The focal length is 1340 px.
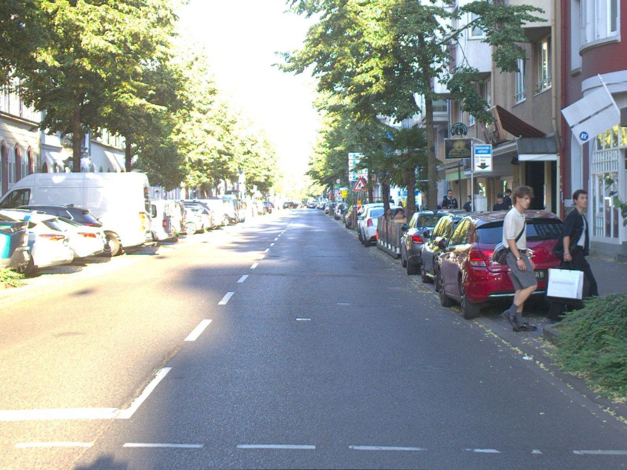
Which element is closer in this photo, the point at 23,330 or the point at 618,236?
the point at 23,330

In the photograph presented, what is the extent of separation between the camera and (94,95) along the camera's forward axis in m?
44.7

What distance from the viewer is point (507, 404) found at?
10.9 metres

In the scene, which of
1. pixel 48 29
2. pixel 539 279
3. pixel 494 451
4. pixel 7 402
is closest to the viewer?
pixel 494 451

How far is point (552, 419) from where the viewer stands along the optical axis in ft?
32.9

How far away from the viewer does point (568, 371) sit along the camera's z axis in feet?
41.9

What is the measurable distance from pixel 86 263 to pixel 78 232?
4748 millimetres

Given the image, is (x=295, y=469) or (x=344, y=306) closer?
(x=295, y=469)

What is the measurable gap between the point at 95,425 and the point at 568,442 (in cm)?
327

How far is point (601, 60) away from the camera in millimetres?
31823

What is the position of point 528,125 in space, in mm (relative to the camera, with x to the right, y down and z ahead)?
(6821, -3460, 42664)

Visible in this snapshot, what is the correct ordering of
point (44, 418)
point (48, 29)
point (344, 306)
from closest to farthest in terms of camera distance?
point (44, 418)
point (344, 306)
point (48, 29)

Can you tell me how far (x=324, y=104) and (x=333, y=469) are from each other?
66.0 metres

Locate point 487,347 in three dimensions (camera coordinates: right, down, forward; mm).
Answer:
(1958, 1258, 15141)

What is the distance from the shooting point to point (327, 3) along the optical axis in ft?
117

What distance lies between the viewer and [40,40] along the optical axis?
27464 millimetres

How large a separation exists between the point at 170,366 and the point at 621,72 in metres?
20.1

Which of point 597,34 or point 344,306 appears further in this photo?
point 597,34

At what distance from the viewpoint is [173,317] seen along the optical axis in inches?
740

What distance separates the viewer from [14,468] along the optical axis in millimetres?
7925

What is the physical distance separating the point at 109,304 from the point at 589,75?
1864 cm

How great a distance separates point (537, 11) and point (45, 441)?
97.0 ft

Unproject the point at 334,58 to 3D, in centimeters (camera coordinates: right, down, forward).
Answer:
(54, -463, 3546)
